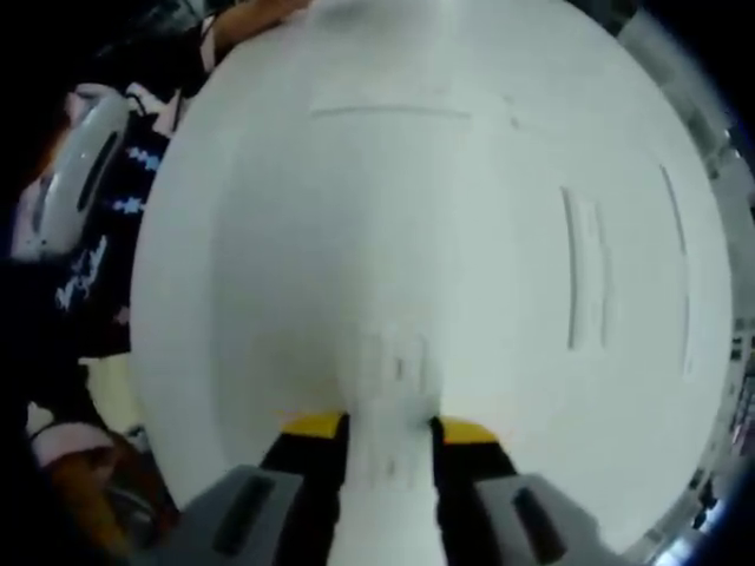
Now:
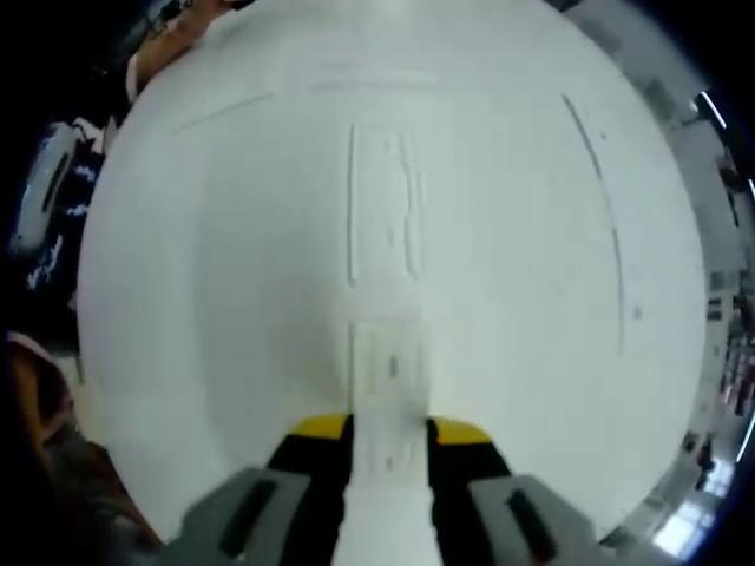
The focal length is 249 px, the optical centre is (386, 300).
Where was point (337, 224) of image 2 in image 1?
[571, 325]
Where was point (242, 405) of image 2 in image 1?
hidden
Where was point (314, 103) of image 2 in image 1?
[534, 171]
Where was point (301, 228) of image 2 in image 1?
[546, 326]
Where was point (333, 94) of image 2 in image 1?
[547, 166]
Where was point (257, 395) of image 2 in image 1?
hidden
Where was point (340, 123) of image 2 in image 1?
[564, 209]
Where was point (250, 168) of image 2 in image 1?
[490, 239]
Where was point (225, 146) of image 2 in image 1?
[443, 192]
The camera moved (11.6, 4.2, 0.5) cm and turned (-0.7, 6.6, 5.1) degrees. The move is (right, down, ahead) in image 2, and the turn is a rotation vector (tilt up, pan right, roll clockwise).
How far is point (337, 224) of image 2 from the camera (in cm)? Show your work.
Match in image 1: (571, 325)
Lens distortion: too large to triangulate
Depth ≈ 11.8 cm
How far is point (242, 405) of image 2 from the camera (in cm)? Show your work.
Match in image 1: hidden, so can't triangulate
Depth ≈ 11.1 cm
